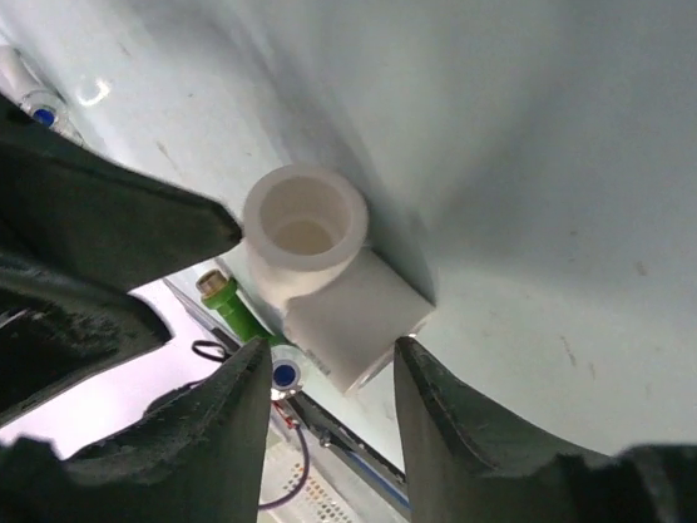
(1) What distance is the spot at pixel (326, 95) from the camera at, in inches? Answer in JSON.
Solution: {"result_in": 5.2}
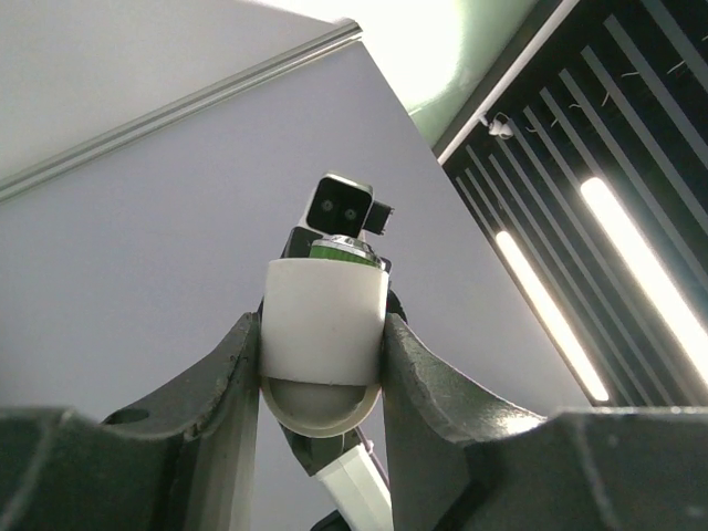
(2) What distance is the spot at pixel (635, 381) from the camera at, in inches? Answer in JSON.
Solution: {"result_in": 101.9}
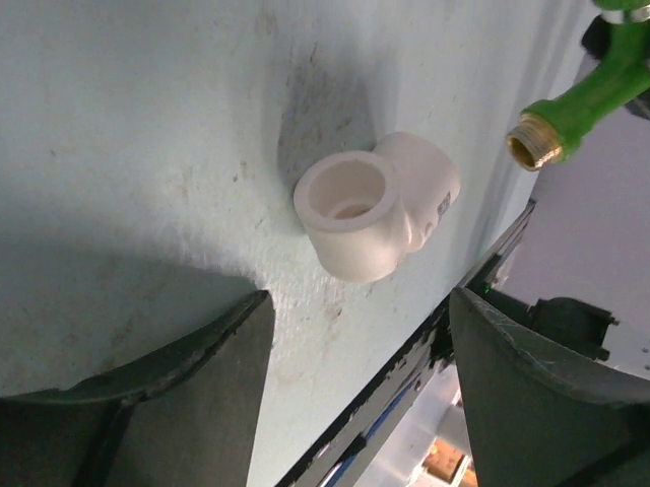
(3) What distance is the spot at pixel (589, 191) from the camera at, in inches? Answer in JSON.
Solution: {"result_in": 26.4}
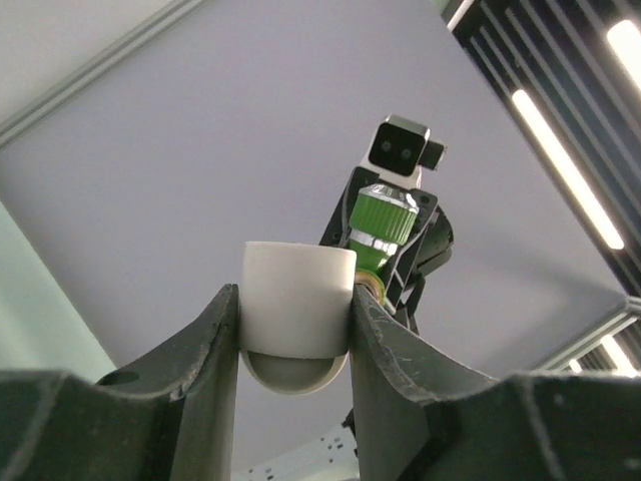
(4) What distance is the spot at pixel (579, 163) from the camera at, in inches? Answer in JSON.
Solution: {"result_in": 103.4}
